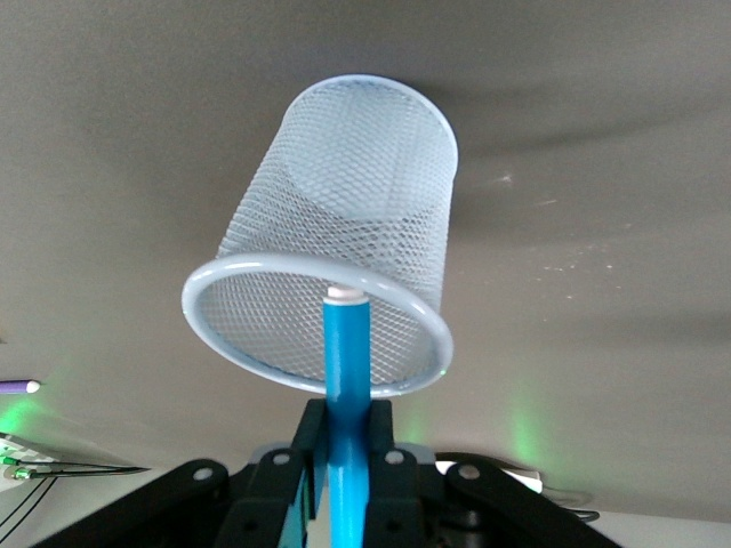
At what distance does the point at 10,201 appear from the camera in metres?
0.27

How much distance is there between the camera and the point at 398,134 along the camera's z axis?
15.2 cm

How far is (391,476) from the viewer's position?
0.358 feet

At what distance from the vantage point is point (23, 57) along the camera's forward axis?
7.26 inches

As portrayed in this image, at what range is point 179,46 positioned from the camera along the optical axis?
0.17 m

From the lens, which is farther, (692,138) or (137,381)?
(137,381)

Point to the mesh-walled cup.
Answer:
[343, 217]

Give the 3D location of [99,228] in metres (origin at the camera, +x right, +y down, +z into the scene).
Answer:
(-0.168, -0.029, 0.275)

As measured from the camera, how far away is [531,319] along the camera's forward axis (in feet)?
0.93

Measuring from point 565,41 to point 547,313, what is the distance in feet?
0.56

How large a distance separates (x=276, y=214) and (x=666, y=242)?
19.2 cm

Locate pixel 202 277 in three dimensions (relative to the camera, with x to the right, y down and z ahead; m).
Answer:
(-0.046, 0.001, 0.124)

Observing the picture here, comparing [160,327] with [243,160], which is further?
[160,327]

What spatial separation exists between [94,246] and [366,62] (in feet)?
0.75

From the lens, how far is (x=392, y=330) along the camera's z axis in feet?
0.57

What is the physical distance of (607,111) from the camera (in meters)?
0.17

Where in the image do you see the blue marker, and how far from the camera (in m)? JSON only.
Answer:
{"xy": [345, 372], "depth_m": 0.141}

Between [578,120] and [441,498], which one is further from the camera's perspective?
[578,120]

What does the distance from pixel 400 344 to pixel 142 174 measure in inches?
6.45
